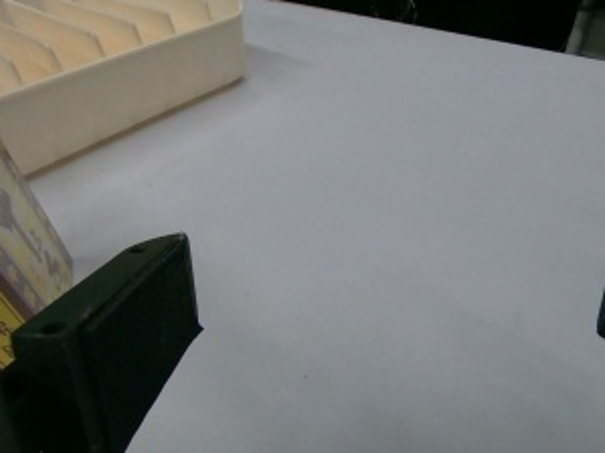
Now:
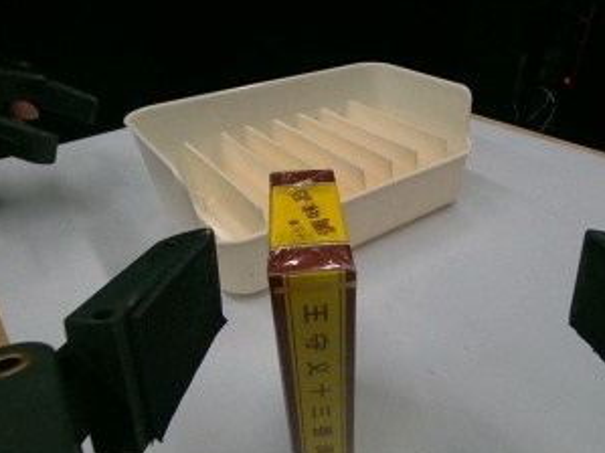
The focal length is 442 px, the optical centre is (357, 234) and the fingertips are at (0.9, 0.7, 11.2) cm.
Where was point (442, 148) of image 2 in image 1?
[204, 12]
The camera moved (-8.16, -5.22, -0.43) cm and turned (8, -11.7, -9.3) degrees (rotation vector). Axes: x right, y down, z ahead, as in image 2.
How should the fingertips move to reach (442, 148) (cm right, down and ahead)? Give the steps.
Same point in image 1: (204, 12)
Lens distortion: small
With the camera's turn undone = (204, 12) rotated by (-8, 11.7, 9.3) degrees = (334, 79)
Parallax in x = 334 − 442 = -108 px
Pixels from centre = 334 − 357 = -23 px
Depth = (focal length × move right − pixels from centre × move ahead) / parallax = (442 × (-8.16) − (-23) × (-0.43)) / (-108) = (-3606.72 − 9.89) / (-108) = -3616.61 / (-108) = 33.5 cm
Right of the camera = (x − centre x) × depth / focal length = (442 − 357) × 33.5 / 442 = 6.4 cm
Down from the camera = (y − centre y) × depth / focal length = (148 − 234) × 33.5 / 442 = -6.5 cm
Offset = (right, down, depth) − fingertips = (6.4, -6.5, 33.5) − (0.9, 0.7, 11.2) = (5.5, -7.2, 22.3) cm
Would closing now pinch that exact spot? no
